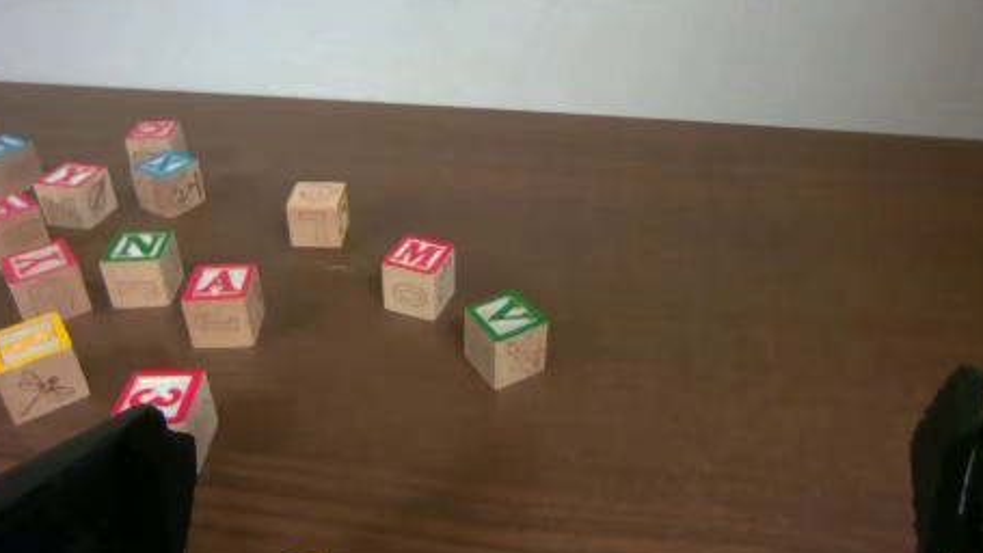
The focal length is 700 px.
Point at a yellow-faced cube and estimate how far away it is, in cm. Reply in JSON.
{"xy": [318, 204], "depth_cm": 42.1}
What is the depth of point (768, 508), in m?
0.285
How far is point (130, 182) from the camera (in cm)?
49.5
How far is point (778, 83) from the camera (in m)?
0.620
